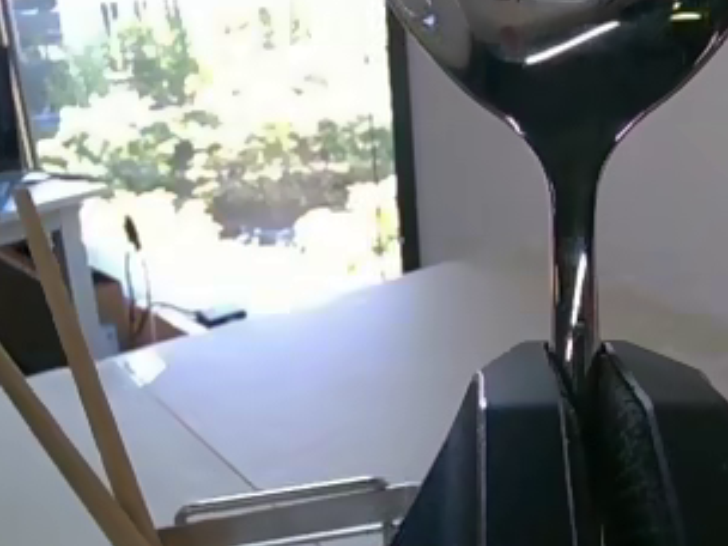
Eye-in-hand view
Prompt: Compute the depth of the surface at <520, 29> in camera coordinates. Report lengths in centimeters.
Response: 10.9 cm

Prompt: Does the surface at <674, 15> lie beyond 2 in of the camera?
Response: Yes

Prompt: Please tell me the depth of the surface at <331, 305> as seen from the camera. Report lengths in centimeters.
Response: 83.0 cm

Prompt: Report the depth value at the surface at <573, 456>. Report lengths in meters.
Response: 0.071 m

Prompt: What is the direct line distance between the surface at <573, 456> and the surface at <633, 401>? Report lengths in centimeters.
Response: 1.1 cm

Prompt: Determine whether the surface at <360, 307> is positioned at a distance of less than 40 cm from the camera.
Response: No

